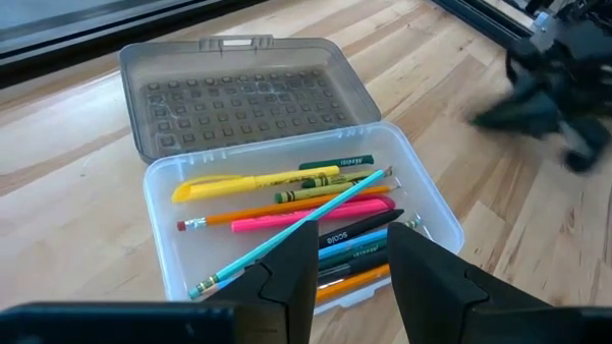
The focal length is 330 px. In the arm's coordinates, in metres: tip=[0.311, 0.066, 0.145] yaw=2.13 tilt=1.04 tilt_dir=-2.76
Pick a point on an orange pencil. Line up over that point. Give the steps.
Orange pencil: at (331, 291)
Spot straight below the gripper: (281, 342)
Offset right in the picture: about 0.034 m
Offset up in the picture: about 0.036 m
Picture right, in the arm's axes = (cos(yaw), sin(yaw)) = (cos(2.13), sin(2.13)) = (-0.531, 0.848)
Picture up, in the arm's axes = (-sin(yaw), cos(yaw)) = (-0.848, -0.531)
Move = offset right * picture right + offset up * picture up = 0.034 * (-0.531, 0.848) + 0.036 * (-0.848, -0.531) = (-0.049, 0.010) m
Target = tip + move = (0.311, 0.066) + (-0.049, 0.010) = (0.262, 0.076) m
Length of the move = sqrt((-0.049)^2 + 0.010^2) = 0.050 m
Lined up already (within 0.02 m)? 0.050 >= 0.02, so no
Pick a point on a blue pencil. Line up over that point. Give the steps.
Blue pencil: at (329, 206)
Spot straight below the gripper: (281, 342)
Offset right in the picture: about 0.028 m
Offset up in the picture: about 0.102 m
Picture right, in the arm's axes = (cos(yaw), sin(yaw)) = (cos(2.13), sin(2.13)) = (-0.531, 0.848)
Picture up, in the arm's axes = (-sin(yaw), cos(yaw)) = (-0.848, -0.531)
Move = offset right * picture right + offset up * picture up = 0.028 * (-0.531, 0.848) + 0.102 * (-0.848, -0.531) = (-0.101, -0.030) m
Target = tip + move = (0.311, 0.066) + (-0.101, -0.030) = (0.210, 0.036) m
Length of the move = sqrt((-0.101)^2 + (-0.030)^2) = 0.105 m
Lined up already (within 0.02 m)? 0.105 >= 0.02, so no
